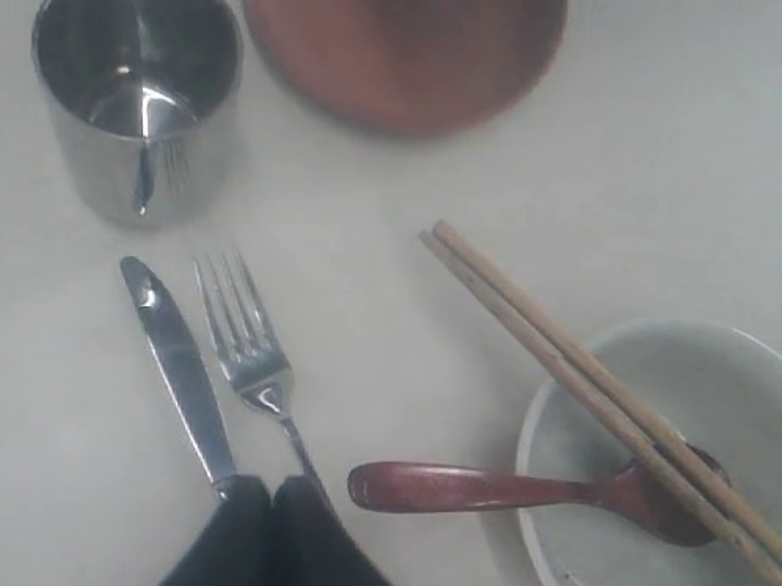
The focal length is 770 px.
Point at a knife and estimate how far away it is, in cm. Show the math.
Position in the image: (179, 373)
Endpoints: (136, 258), (228, 478)
Apparent size = sqrt((228 - 136)**2 + (478 - 258)**2) = 238 px
Real size ~ 10.1 cm
Depth = focal length * real size / apparent size = 770 * 10.1 / 238 = 32.7 cm
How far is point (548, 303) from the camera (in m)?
0.348
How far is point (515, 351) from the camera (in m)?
0.340
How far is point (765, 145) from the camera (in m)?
0.387
